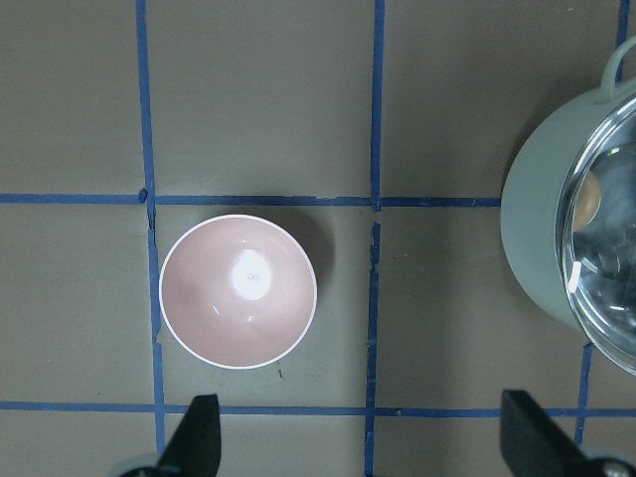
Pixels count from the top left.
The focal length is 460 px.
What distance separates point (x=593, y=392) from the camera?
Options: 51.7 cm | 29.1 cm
51.7 cm
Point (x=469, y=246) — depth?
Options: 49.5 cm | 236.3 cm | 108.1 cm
49.5 cm
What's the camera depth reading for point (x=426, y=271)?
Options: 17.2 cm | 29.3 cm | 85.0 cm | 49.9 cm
49.9 cm
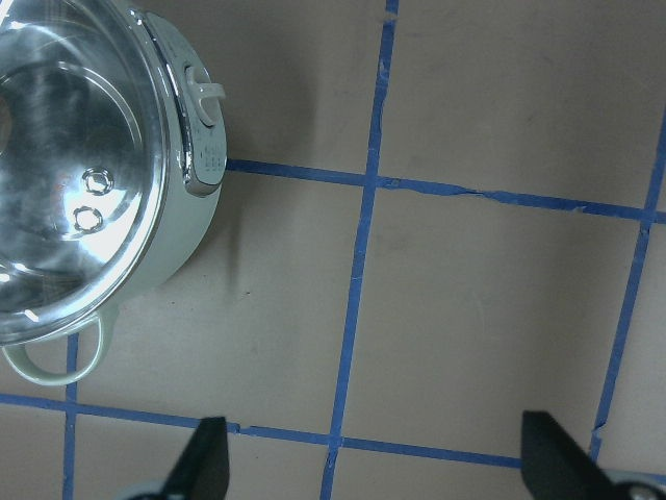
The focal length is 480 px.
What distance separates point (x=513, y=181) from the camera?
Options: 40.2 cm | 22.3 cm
40.2 cm
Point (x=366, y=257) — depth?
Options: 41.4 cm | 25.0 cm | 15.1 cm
41.4 cm
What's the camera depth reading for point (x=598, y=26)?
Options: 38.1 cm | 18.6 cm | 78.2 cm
38.1 cm
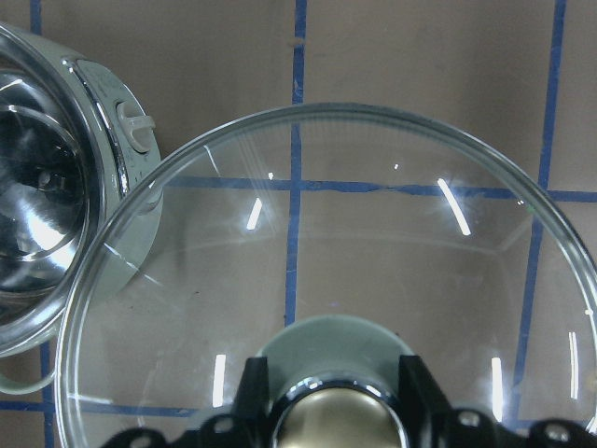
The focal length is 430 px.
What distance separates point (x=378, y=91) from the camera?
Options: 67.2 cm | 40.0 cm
40.0 cm
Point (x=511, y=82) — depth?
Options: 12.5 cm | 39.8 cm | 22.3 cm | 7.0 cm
39.8 cm
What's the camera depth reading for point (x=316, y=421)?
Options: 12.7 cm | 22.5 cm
12.7 cm
